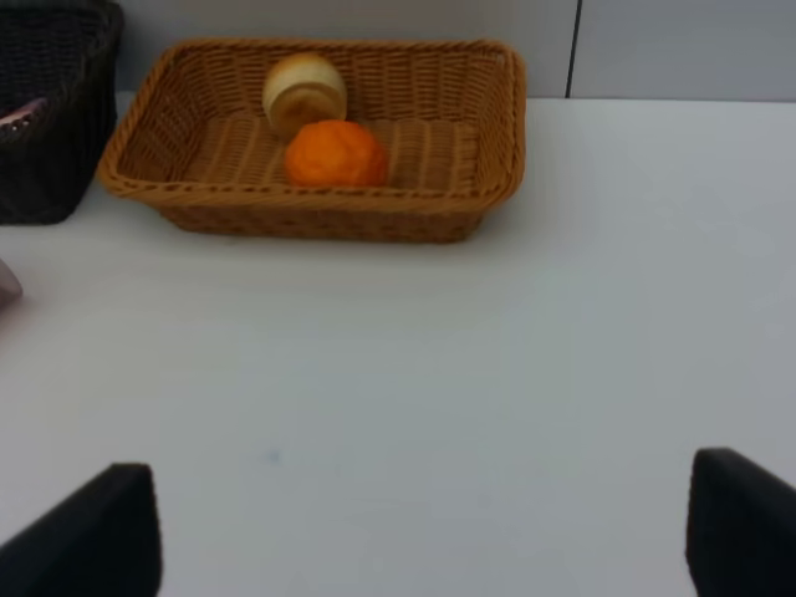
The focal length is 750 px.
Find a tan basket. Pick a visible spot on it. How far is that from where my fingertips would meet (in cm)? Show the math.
Where the fingertips would meet: at (424, 495), depth ~ 12.0 cm
Tan basket: at (312, 223), depth ~ 53.9 cm
Ahead = object depth - fingertip depth = 53.9 - 12.0 = 41.9 cm
Right of the fingertips ~ -6.4 cm
Down from the fingertips ~ -8.8 cm
Total distance = sqrt(ahead**2 + right**2 + down**2) = sqrt(41.9**2 + (-6.4)**2 + (-8.8)**2) = 43.3 cm
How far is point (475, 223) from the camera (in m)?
0.527
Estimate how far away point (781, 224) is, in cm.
54.5
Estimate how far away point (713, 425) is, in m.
0.442
